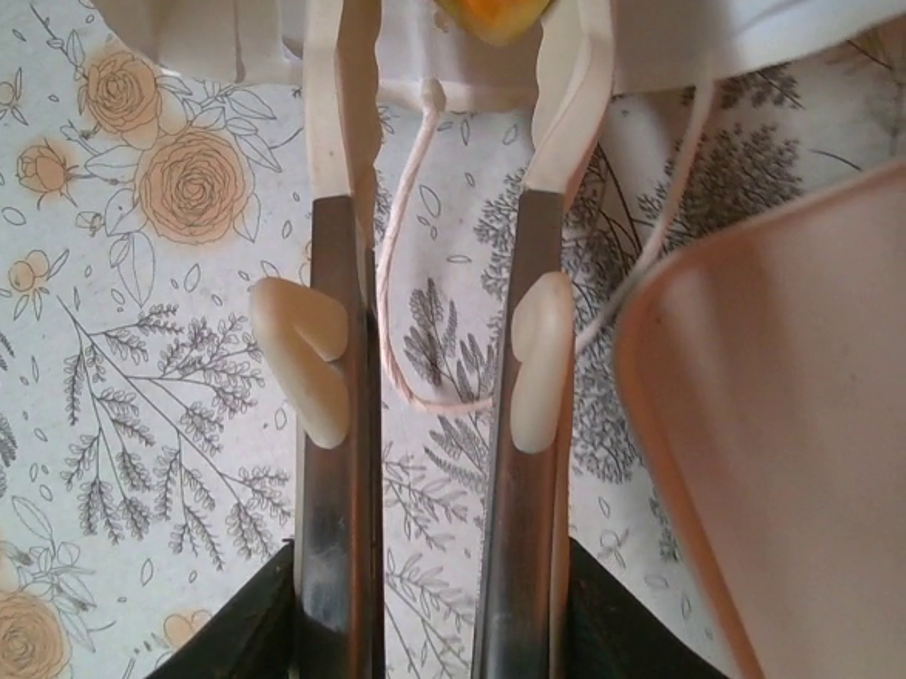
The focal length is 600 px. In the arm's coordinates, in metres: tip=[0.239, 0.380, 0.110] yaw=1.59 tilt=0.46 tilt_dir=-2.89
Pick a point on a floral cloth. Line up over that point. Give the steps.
Floral cloth: at (108, 199)
Going straight down, the gripper lands at: (427, 567)
Offset right in the picture: about -0.119 m
Offset up in the picture: about 0.089 m
Picture right, in the arm's axes = (cos(yaw), sin(yaw)) = (cos(1.59), sin(1.59)) = (-0.019, 1.000)
Picture up, in the arm's axes = (-sin(yaw), cos(yaw)) = (-1.000, -0.019)
Move = offset right * picture right + offset up * picture up = -0.119 * (-0.019, 1.000) + 0.089 * (-1.000, -0.019) = (-0.087, -0.121) m
New position = tip + move = (0.239, 0.380) + (-0.087, -0.121) = (0.152, 0.259) m
Distance to move = sqrt((-0.087)^2 + (-0.121)^2) = 0.149 m
Lined up to begin with (within 0.02 m)? 0.149 >= 0.02, so no
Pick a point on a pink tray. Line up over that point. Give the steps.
Pink tray: at (760, 354)
Going straight down, the gripper lands at: (427, 567)
Offset right in the picture: about 0.091 m
Offset up in the picture: about 0.032 m
Picture right, in the arm's axes = (cos(yaw), sin(yaw)) = (cos(1.59), sin(1.59)) = (-0.019, 1.000)
Picture up, in the arm's axes = (-sin(yaw), cos(yaw)) = (-1.000, -0.019)
Move = offset right * picture right + offset up * picture up = 0.091 * (-0.019, 1.000) + 0.032 * (-1.000, -0.019) = (-0.034, 0.090) m
New position = tip + move = (0.239, 0.380) + (-0.034, 0.090) = (0.205, 0.470) m
Distance to move = sqrt((-0.034)^2 + 0.090^2) = 0.096 m
Lined up to begin with (within 0.02 m)? 0.096 >= 0.02, so no
